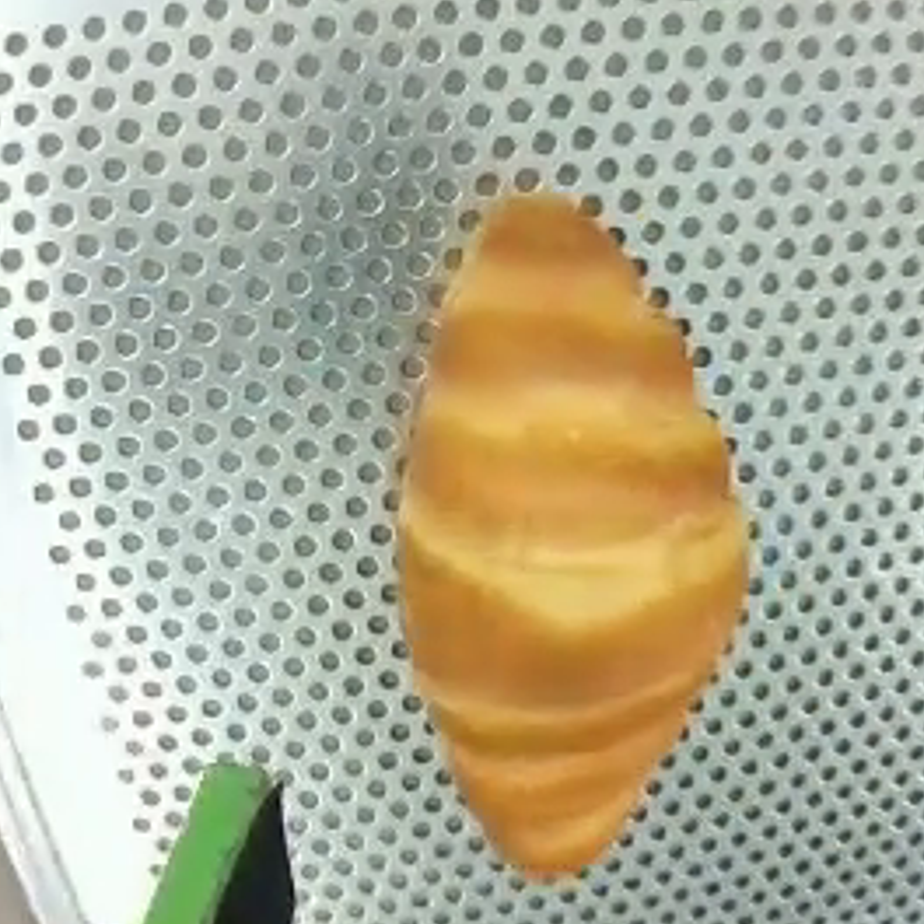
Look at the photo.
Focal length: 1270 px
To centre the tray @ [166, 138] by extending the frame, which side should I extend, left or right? Left
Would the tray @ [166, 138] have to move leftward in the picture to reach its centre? No
